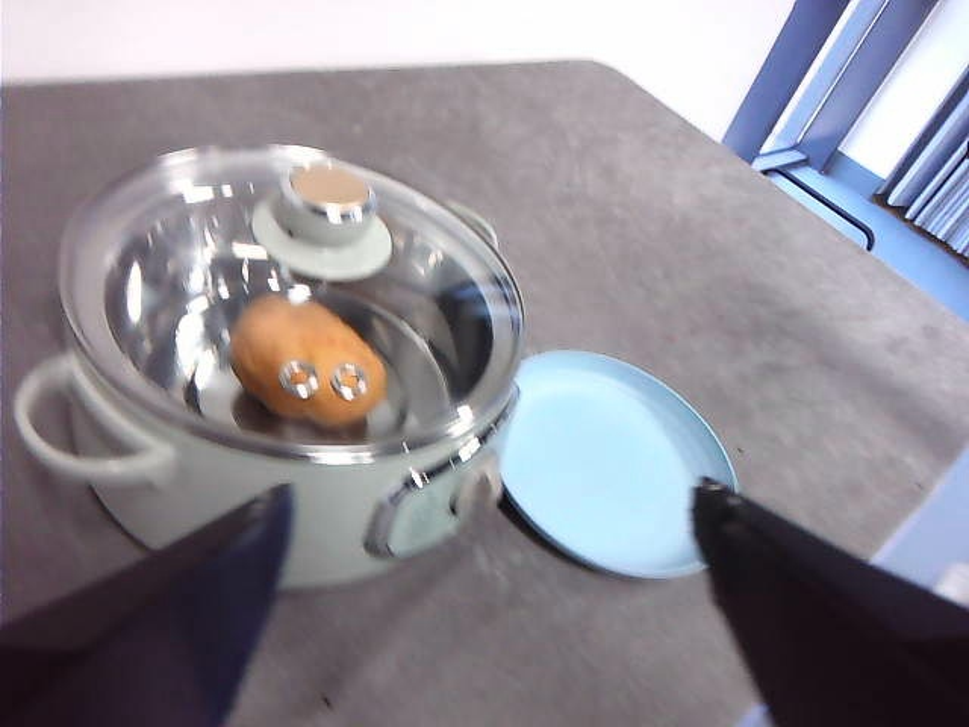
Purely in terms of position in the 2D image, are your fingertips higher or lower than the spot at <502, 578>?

higher

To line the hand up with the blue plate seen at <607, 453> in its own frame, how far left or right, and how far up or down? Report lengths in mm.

right 87 mm; down 180 mm

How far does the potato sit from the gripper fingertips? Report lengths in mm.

roughly 289 mm

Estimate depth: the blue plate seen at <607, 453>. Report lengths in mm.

roughly 534 mm

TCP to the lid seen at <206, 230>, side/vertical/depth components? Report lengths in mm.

left 175 mm; up 1 mm; forward 304 mm

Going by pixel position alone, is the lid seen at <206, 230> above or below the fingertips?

above

